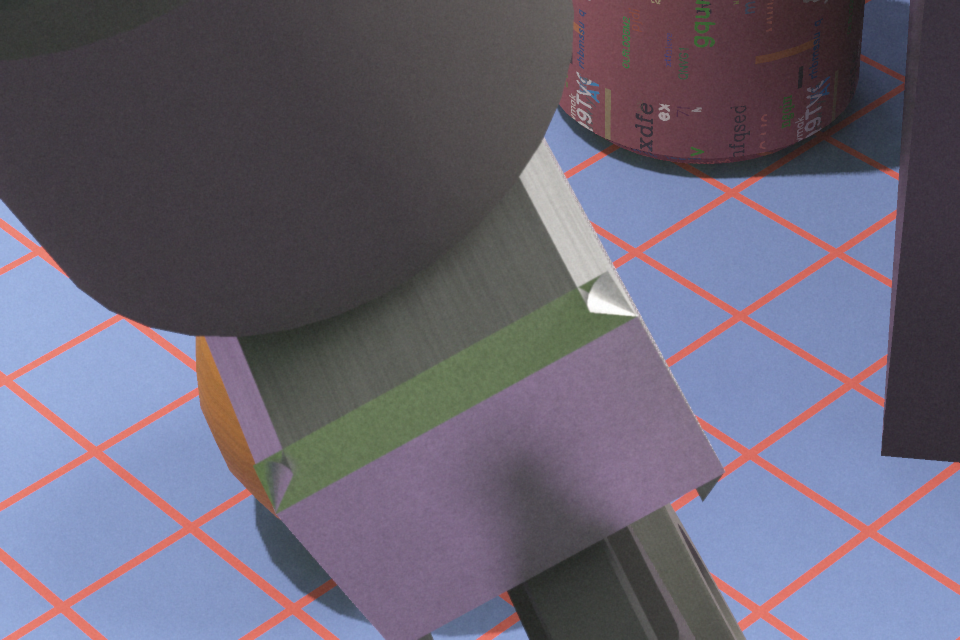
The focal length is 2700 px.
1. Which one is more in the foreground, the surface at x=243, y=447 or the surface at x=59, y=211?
surface at x=59, y=211
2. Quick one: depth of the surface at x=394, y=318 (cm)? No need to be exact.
27
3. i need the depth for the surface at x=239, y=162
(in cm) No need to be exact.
25
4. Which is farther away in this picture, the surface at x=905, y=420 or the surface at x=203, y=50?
surface at x=905, y=420
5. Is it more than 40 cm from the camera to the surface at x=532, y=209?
nope
